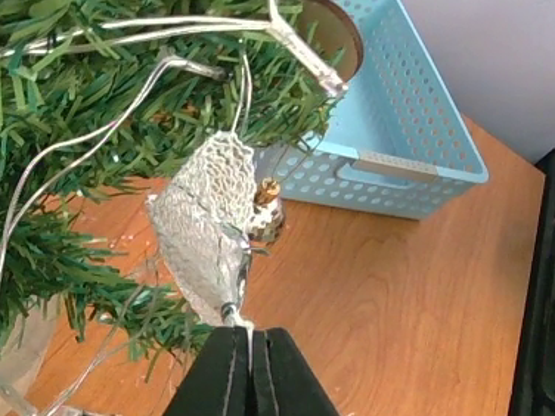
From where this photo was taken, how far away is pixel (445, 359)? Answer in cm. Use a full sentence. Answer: Pixel (445, 359) lies at roughly 48.4 cm from the camera.
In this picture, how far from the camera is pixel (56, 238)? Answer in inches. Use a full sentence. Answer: From the viewpoint of this photo, pixel (56, 238) is 8.6 in away.
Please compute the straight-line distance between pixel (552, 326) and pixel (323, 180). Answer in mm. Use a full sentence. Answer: Pixel (552, 326) and pixel (323, 180) are 257 mm apart.
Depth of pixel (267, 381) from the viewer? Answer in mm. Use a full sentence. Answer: The z-distance from the camera to pixel (267, 381) is 80 mm.
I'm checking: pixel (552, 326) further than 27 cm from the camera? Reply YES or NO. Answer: YES
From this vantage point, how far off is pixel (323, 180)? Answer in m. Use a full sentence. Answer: Pixel (323, 180) is at a depth of 0.487 m.
